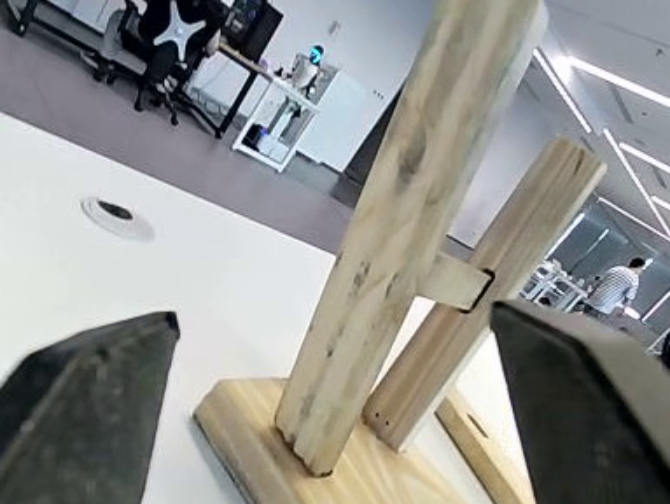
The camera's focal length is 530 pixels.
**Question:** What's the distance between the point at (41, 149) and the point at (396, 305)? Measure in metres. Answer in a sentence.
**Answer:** Going straight from the point at (41, 149) to the point at (396, 305) covers 0.385 m.

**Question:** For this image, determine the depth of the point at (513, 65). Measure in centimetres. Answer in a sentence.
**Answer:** The distance from the camera to the point at (513, 65) is 21.1 cm.

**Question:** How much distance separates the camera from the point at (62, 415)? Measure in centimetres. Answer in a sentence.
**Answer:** In camera coordinates, the point at (62, 415) has a depth of 5.9 cm.

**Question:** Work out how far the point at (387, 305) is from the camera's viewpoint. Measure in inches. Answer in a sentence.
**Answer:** From where the picture was taken, the point at (387, 305) is about 9.1 in away.

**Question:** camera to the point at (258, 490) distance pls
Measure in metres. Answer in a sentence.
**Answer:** In camera coordinates, the point at (258, 490) has a depth of 0.238 m.

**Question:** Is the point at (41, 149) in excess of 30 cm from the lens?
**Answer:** yes

